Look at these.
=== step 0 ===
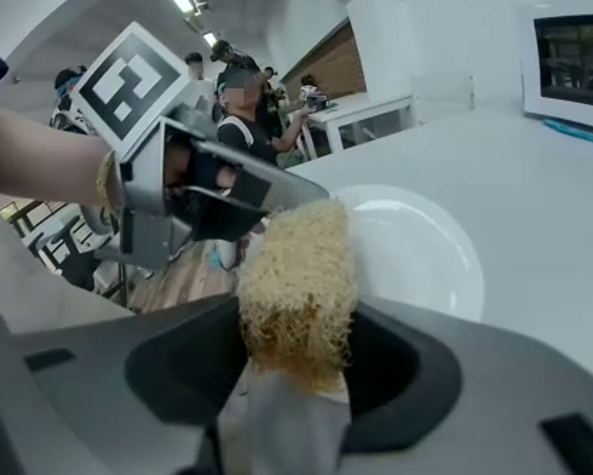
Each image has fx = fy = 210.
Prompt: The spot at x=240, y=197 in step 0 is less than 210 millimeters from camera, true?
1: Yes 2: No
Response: 1

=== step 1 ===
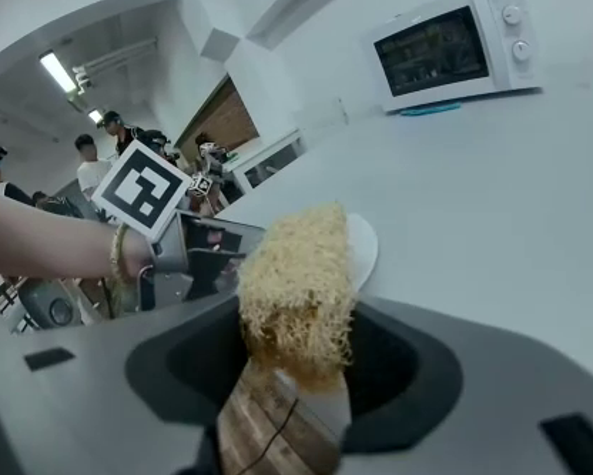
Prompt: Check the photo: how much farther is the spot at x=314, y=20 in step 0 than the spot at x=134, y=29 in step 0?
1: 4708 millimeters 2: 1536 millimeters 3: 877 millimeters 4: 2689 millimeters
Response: 2

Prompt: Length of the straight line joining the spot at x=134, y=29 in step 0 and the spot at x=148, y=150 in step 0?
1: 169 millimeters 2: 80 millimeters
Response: 2

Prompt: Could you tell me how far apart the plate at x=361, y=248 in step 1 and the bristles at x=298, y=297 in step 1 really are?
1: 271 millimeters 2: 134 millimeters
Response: 2

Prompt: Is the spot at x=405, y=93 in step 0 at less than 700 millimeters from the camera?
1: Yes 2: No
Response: 2

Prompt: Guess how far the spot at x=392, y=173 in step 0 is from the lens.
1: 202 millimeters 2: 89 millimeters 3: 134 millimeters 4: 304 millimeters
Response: 4

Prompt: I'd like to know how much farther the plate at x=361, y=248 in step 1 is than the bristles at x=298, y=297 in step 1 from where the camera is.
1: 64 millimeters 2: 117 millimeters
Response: 2

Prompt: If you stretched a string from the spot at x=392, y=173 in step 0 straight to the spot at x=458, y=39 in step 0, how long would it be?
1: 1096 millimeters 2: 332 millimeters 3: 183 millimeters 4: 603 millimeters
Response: 1

